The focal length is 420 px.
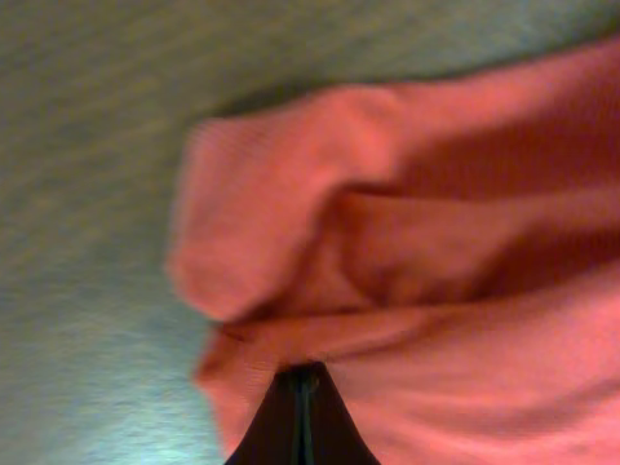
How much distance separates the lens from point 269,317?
0.367 ft

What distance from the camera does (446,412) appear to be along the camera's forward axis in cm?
11.8

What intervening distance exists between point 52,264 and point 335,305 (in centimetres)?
8.1

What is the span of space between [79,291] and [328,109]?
88mm

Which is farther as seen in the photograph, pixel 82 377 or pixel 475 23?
pixel 82 377

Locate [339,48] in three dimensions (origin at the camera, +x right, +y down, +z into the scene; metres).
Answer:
(0.007, -0.046, 0.106)

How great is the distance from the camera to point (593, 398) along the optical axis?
11.9cm

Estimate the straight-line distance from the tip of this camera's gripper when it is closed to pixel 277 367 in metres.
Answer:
0.017

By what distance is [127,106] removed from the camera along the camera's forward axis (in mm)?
109

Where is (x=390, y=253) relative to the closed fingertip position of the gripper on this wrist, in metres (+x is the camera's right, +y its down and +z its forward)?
(0.022, -0.028, 0.014)

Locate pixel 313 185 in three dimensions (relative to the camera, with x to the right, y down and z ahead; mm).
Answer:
(1, -12, 104)

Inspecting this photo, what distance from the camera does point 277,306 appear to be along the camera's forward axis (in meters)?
0.111

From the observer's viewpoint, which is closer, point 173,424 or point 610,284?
point 610,284

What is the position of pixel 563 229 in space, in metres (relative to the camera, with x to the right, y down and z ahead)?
(0.066, -0.001, 0.108)

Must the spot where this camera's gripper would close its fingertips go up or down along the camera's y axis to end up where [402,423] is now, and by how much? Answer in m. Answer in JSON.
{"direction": "down", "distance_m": 0.020}

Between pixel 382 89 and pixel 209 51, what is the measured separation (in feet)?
0.146

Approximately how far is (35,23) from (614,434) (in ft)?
0.640

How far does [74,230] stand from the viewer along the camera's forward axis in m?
0.116

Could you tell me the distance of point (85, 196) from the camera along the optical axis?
114 millimetres

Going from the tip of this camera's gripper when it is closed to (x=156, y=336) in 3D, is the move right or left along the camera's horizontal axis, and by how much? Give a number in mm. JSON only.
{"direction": "left", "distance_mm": 44}

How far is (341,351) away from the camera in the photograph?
11.2 cm

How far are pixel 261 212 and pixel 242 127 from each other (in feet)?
0.071

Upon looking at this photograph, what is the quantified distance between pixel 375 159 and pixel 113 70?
7.1cm

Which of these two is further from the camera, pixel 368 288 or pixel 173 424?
pixel 173 424

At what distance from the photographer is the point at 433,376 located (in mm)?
115
